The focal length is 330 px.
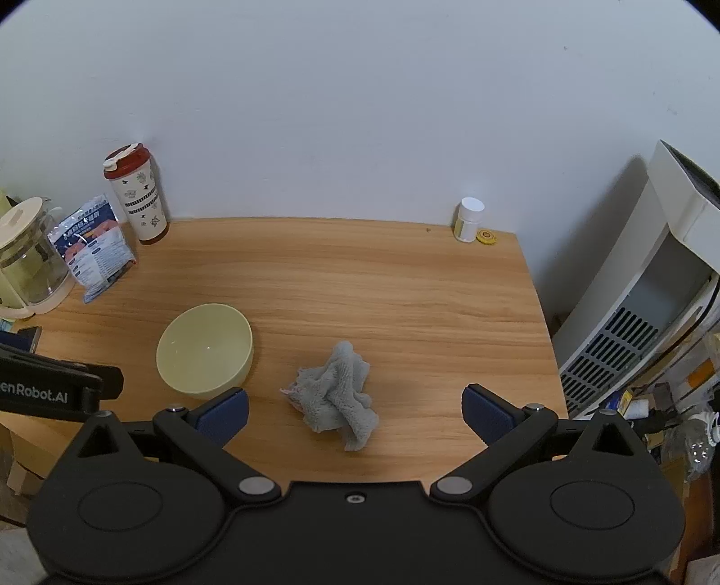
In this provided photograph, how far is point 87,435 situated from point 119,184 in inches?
22.45

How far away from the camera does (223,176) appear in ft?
1.688

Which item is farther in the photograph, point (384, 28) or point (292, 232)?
point (292, 232)

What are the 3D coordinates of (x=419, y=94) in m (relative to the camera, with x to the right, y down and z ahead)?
(0.089, -0.313, 0.397)

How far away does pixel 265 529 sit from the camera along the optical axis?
45 millimetres

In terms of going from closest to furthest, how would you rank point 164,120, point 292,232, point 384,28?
point 384,28 < point 164,120 < point 292,232

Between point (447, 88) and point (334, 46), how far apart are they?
0.559 feet

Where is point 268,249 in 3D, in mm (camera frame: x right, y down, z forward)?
(-156, -113, 568)

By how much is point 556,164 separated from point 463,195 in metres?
0.180

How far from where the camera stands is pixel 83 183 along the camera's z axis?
1.583 ft

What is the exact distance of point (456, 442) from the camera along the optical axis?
364 mm

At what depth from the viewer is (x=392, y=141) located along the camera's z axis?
46.4 centimetres

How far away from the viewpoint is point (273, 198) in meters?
0.558

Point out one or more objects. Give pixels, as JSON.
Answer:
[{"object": "crumpled grey cloth", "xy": [335, 396]}]

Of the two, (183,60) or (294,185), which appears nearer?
(183,60)

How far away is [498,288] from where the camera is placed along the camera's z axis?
515mm

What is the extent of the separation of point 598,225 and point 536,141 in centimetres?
23.6

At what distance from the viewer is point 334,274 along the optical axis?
53.1cm
